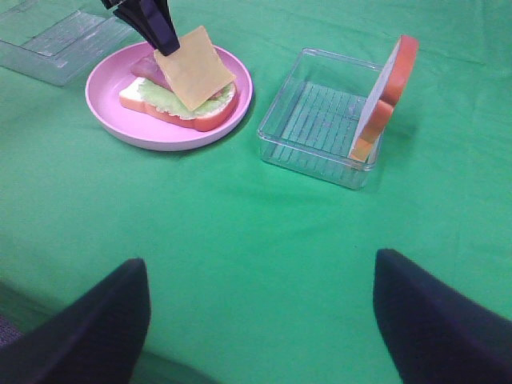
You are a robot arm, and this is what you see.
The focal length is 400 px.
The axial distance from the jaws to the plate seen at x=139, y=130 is 37.9 centimeters.
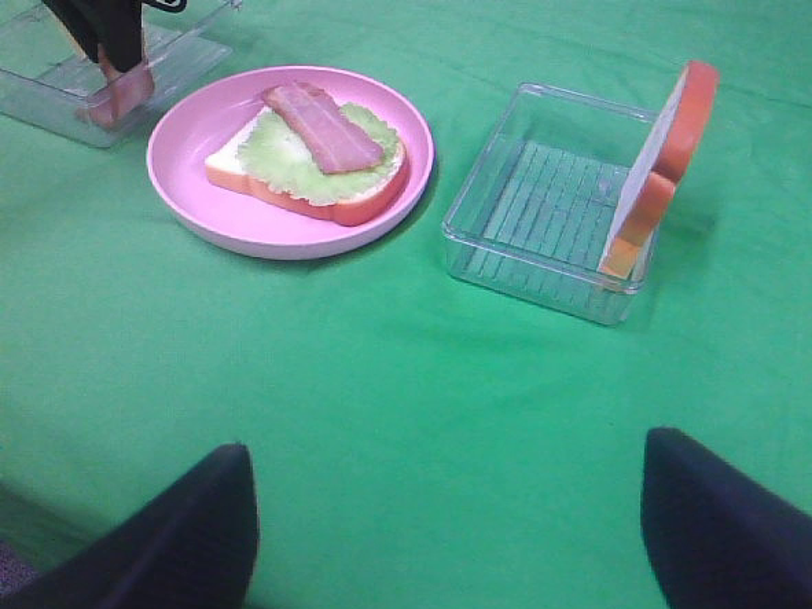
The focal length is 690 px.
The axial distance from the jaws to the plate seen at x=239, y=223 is 37.9 centimeters.
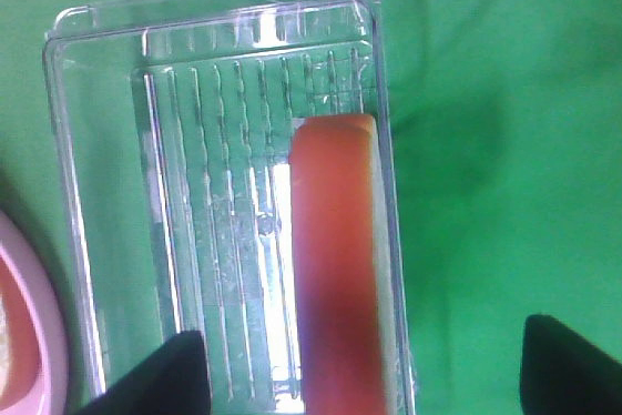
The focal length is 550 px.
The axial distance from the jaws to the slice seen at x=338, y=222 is 2.3 centimeters.
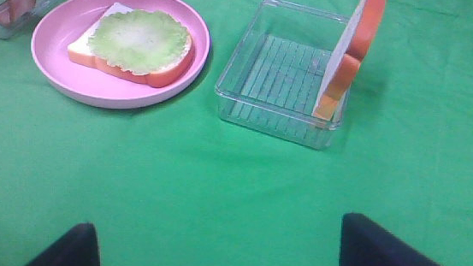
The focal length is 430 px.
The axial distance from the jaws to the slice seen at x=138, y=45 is 40.2 centimeters.
